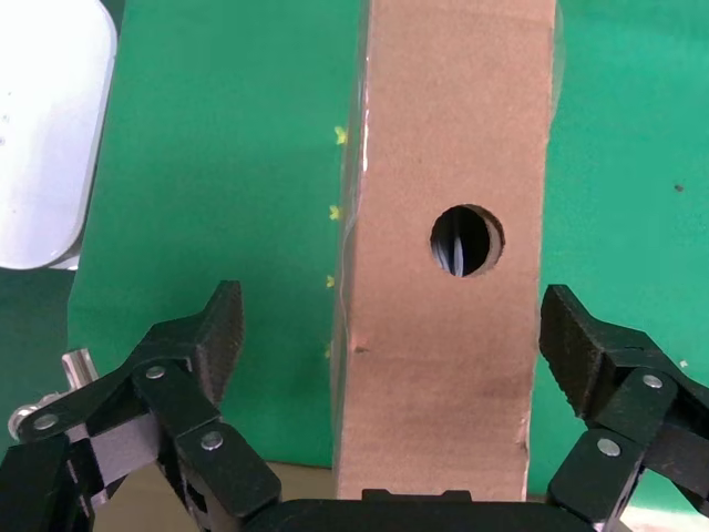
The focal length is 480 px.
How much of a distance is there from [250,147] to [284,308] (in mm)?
118

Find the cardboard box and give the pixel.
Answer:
[444,244]

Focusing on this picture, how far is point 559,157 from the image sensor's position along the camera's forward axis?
14.40 inches

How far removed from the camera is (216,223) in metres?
0.348

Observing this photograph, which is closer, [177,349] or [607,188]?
[177,349]

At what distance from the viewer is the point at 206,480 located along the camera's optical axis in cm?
7.6

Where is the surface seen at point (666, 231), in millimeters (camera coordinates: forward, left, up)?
(363, -239, 27)

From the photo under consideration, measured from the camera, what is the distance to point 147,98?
35.3cm

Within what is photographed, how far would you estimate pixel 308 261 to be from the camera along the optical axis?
0.345 m

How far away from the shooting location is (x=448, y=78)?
0.401 ft

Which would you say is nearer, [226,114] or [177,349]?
[177,349]

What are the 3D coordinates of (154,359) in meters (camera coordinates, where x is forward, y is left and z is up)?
(0.109, 0.045, -0.021)

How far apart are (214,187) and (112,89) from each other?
0.340 feet

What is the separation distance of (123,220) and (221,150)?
8.7 centimetres

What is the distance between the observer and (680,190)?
363 millimetres

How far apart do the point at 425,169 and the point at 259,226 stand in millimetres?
242

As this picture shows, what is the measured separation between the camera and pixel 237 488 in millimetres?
74

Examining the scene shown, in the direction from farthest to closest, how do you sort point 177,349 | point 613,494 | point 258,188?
1. point 258,188
2. point 177,349
3. point 613,494
